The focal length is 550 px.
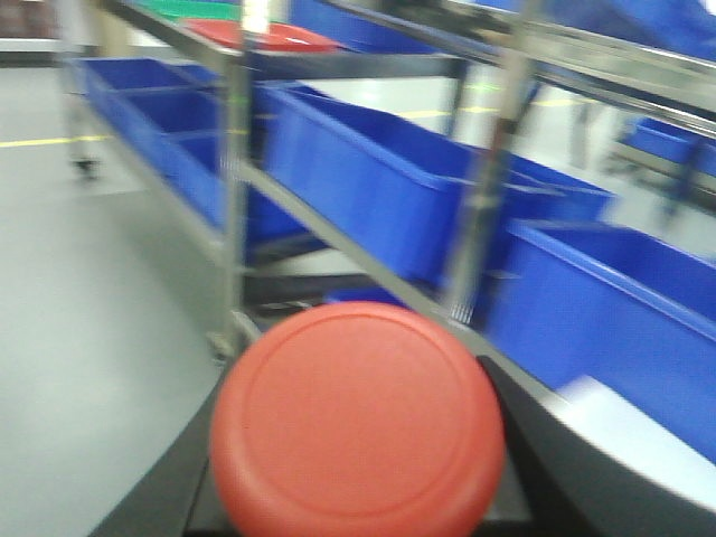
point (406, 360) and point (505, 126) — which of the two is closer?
point (406, 360)

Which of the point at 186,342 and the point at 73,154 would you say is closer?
the point at 186,342

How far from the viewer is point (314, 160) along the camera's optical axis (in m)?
1.003

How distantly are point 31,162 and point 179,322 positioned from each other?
1458 millimetres

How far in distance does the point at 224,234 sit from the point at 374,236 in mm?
551

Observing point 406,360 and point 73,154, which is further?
point 73,154

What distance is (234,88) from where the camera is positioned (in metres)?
1.159

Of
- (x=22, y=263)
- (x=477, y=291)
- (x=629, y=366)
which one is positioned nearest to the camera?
(x=629, y=366)

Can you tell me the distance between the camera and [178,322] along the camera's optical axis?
1.735 metres

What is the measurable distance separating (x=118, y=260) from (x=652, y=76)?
1883mm

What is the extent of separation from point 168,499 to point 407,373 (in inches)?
1.47

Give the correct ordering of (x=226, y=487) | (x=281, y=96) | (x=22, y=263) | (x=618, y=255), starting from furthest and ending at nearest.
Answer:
(x=22, y=263), (x=281, y=96), (x=618, y=255), (x=226, y=487)

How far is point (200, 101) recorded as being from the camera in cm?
213.4

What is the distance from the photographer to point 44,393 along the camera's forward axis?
141.8cm

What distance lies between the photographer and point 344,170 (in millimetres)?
938

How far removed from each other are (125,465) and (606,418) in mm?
1086

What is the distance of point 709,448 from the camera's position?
0.562 metres

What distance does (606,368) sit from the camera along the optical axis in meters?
0.637

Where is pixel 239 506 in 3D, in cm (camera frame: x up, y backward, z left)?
(-3.1, -6.8, 1.4)

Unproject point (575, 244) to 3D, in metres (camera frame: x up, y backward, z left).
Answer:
(0.008, -0.796, -0.313)

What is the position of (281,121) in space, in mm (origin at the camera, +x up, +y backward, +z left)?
(250, -1070, 148)

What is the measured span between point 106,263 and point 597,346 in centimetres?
177.6

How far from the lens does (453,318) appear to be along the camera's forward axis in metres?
0.799
